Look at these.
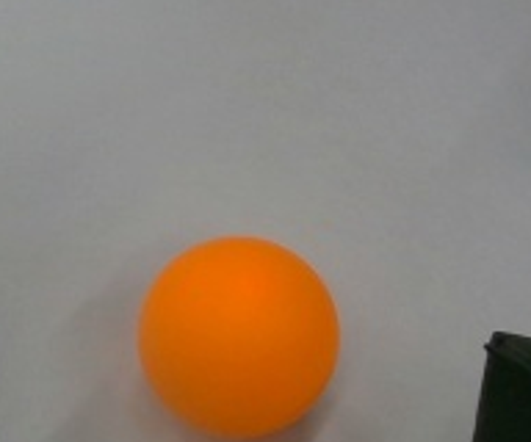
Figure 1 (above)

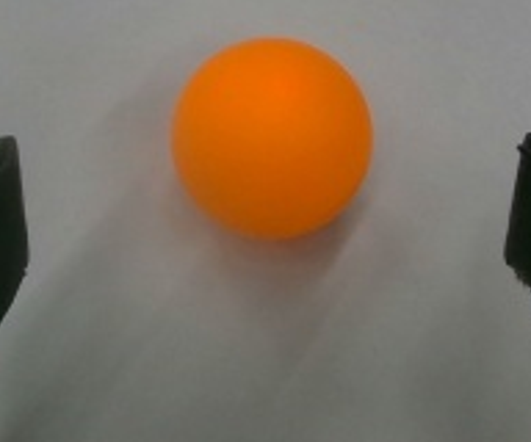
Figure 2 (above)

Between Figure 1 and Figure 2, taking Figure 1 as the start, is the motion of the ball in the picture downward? no
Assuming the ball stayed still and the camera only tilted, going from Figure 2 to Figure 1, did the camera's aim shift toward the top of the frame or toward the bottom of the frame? toward the top of the frame
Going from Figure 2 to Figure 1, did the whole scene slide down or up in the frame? down
